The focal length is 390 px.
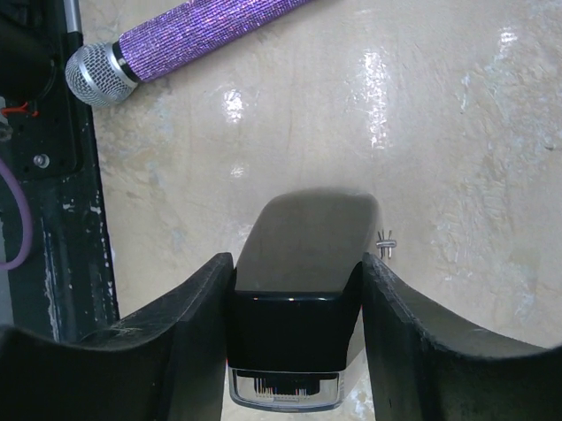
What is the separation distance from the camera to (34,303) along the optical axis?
379mm

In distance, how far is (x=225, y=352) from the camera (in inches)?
4.48

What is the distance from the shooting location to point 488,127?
282 millimetres

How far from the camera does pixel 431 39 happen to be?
29.3cm

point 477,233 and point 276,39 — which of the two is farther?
point 276,39

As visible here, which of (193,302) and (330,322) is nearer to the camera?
(193,302)

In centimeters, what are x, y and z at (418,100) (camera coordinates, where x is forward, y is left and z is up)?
(29.5, -10.7, 8.6)

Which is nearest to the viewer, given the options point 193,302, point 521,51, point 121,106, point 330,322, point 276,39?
point 193,302

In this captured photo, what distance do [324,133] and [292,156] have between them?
3.2cm

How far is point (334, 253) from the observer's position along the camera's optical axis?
140 mm

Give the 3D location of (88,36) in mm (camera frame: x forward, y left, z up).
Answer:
(372, 182, 164)

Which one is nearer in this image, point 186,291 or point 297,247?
point 186,291

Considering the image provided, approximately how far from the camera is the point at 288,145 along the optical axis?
323 millimetres

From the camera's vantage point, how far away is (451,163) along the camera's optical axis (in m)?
0.289

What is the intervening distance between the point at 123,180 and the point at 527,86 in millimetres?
346

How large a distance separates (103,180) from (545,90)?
1.240 ft

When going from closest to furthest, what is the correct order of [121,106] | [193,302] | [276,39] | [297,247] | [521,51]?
[193,302] < [297,247] < [521,51] < [276,39] < [121,106]

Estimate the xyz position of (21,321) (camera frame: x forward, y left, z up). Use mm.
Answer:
(382, 252, -108)

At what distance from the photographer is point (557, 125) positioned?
0.886ft

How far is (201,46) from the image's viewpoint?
314 millimetres

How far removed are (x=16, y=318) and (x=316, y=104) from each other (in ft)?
1.156

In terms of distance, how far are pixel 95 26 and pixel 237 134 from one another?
179 mm

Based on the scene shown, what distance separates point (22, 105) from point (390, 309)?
0.407m
